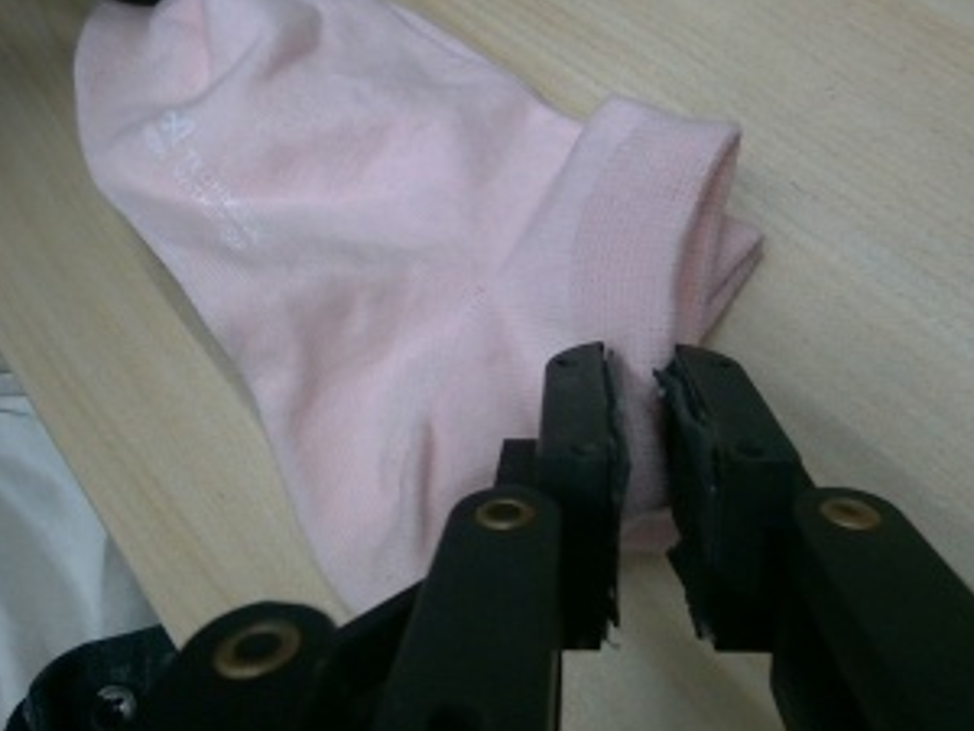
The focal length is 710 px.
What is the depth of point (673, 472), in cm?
8.7
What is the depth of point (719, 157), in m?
0.101
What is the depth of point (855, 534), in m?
0.065
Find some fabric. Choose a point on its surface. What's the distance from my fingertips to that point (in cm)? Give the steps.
Where the fingertips would meet: pixel (632, 401), depth ≈ 11.2 cm
Fabric: pixel (407, 232), depth ≈ 12.5 cm
Forward = object depth - fingertip depth = 12.5 - 11.2 = 1.3 cm
Right of the fingertips ≈ -3.9 cm
Down from the fingertips ≈ -2.9 cm
Distance = sqrt(forward^2 + right^2 + down^2) = sqrt(1.3^2 + (-3.9)^2 + (-2.9)^2) = 5.0 cm
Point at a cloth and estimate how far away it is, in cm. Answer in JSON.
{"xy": [11, 579], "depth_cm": 18.8}
